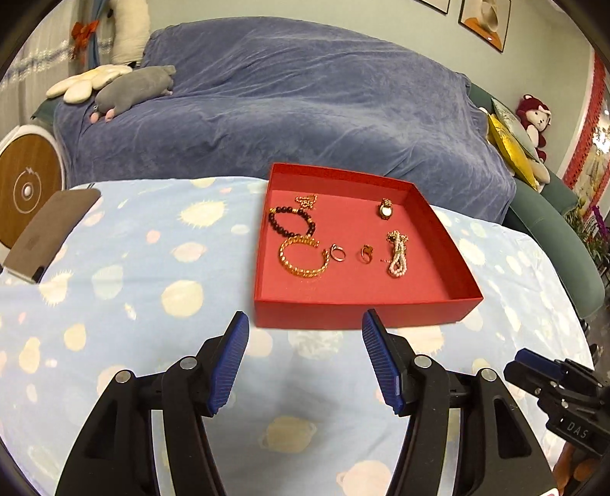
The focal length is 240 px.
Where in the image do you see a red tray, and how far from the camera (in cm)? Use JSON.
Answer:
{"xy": [343, 282], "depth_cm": 26.2}

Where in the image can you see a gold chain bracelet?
(304, 260)

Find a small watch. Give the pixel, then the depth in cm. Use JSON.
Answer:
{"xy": [385, 209], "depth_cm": 35.8}

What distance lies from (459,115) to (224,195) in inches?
56.05

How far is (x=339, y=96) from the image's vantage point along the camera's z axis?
0.942 metres

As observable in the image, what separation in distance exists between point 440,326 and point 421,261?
0.102m

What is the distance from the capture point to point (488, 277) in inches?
12.32

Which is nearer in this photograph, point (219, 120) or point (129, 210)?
point (129, 210)

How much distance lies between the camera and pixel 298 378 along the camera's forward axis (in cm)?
18.0

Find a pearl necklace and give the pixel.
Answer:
[398, 254]

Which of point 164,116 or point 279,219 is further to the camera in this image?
point 164,116

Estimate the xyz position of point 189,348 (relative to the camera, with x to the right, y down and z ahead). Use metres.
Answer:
(-0.102, 0.088, 0.179)

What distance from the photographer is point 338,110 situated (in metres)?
0.857

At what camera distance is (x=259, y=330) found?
206 mm

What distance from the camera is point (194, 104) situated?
738 millimetres

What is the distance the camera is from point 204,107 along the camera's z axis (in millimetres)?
723

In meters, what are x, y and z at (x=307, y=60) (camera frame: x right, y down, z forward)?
(0.008, -0.904, 0.884)

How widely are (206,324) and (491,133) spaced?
1715 mm

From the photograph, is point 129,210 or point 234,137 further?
point 234,137

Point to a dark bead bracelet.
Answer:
[292, 223]

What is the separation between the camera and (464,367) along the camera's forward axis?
19.8cm

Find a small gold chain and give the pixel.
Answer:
[306,200]

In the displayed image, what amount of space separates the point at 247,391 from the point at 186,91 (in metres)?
1.268
